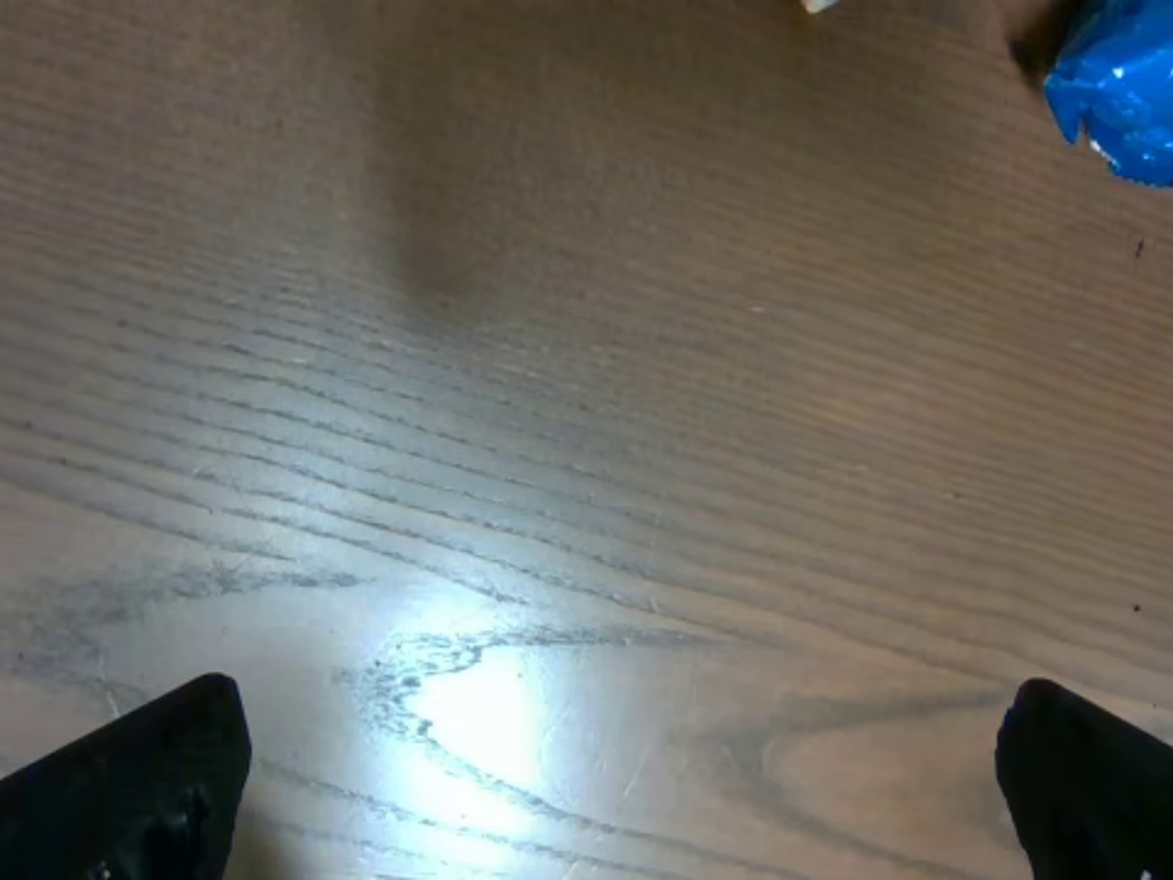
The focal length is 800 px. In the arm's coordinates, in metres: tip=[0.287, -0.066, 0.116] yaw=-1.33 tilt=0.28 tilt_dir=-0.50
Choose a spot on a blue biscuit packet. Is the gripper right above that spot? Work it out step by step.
Blue biscuit packet: pixel (1159, 59)
Where the gripper would land: (526, 449)
Gap right in the image: about 0.146 m
Gap up in the image: about 0.098 m
Image right, in the arm's axes = (cos(yaw), sin(yaw)) = (cos(-1.33), sin(-1.33)) = (0.238, -0.971)
Image up, in the arm's axes = (-sin(yaw), cos(yaw)) = (0.971, 0.238)
Move = gap right * image right + gap up * image up = 0.146 * (0.238, -0.971) + 0.098 * (0.971, 0.238) = (0.130, -0.118) m
Goal = tip + move = (0.287, -0.066) + (0.130, -0.118) = (0.417, -0.184) m
Distance to move = sqrt(0.130^2 + (-0.118)^2) = 0.176 m
Lined up (within 0.02 m)? 0.176 >= 0.02, so no
